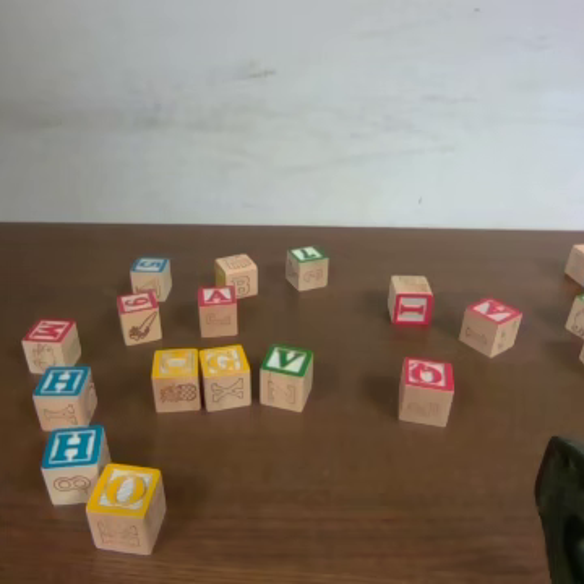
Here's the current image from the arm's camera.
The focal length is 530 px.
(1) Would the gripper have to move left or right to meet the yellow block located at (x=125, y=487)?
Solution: left
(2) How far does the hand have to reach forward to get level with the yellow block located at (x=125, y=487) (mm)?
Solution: 124mm
